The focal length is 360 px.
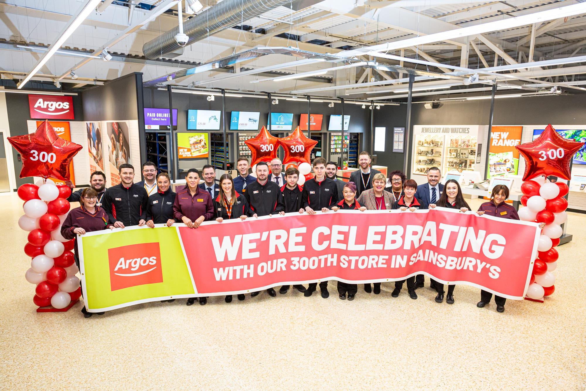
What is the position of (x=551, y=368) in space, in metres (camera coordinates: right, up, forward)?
(2.46, -1.65, 3.43)

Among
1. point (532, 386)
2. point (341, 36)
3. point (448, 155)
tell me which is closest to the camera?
point (532, 386)

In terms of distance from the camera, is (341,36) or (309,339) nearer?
(309,339)

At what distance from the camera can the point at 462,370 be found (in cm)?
338

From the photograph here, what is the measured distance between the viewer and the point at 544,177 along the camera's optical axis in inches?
190

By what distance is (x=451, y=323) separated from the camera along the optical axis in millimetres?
4199

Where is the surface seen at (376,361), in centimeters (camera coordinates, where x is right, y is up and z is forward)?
(82, -162, 350)

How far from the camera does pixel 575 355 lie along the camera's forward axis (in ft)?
11.9

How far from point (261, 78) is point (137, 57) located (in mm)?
4487

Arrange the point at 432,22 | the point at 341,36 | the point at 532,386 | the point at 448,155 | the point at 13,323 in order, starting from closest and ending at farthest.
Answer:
the point at 532,386
the point at 13,323
the point at 432,22
the point at 341,36
the point at 448,155

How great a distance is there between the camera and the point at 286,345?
12.3 feet

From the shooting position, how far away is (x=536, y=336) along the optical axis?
155 inches

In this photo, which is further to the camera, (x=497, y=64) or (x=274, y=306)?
(x=497, y=64)

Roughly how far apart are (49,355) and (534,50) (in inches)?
547

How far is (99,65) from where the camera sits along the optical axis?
432 inches

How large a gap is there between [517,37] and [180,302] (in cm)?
1146

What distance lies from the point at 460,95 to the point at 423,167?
9.64ft

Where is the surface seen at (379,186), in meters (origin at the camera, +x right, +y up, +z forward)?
(1.12, 0.11, 4.68)

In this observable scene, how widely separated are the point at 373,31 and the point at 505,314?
7.57 m

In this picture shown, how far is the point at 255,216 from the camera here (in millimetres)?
4418

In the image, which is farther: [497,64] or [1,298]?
[497,64]

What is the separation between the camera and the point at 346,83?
14625 millimetres

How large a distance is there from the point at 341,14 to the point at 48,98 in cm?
1117
